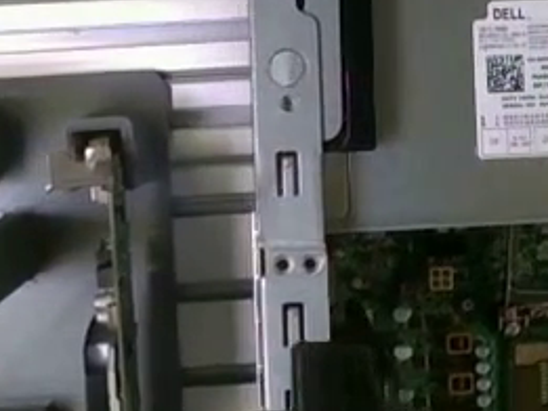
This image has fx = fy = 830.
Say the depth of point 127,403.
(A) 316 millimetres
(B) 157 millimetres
(A)
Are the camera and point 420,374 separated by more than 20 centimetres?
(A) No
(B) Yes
(B)
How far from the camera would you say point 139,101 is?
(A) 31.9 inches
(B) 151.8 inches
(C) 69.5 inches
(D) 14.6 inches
(D)
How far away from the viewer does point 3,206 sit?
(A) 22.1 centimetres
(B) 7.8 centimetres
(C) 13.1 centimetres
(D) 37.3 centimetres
(D)
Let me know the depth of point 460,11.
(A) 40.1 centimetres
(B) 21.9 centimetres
(B)
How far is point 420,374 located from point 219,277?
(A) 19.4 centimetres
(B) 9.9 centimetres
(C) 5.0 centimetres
(B)
